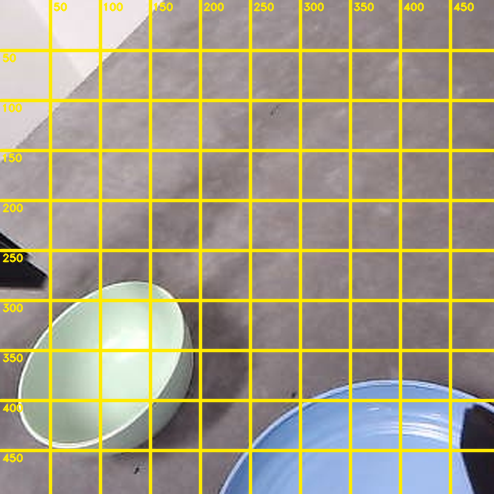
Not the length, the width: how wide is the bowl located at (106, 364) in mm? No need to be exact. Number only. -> 135
